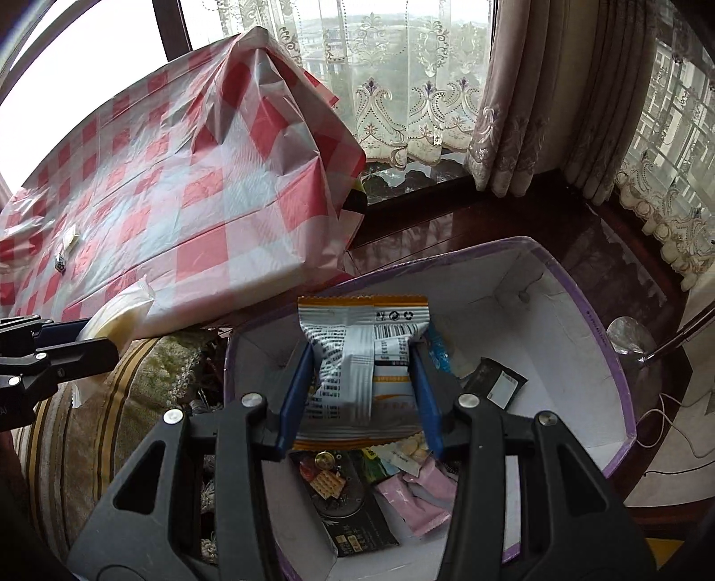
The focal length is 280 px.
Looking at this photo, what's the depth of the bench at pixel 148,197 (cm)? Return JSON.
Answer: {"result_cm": 28.9}
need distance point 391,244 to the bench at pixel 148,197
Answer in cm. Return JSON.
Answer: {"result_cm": 87.4}
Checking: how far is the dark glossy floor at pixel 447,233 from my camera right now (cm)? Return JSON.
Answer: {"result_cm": 107.4}
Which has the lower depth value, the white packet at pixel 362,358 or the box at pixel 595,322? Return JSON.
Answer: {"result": "white packet"}
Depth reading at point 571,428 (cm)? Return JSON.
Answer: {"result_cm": 20.9}
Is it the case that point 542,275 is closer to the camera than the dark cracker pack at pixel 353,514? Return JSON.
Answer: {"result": false}
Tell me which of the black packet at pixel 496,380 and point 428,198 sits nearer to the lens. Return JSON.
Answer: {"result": "black packet at pixel 496,380"}
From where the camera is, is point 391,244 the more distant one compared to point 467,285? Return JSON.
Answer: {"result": true}
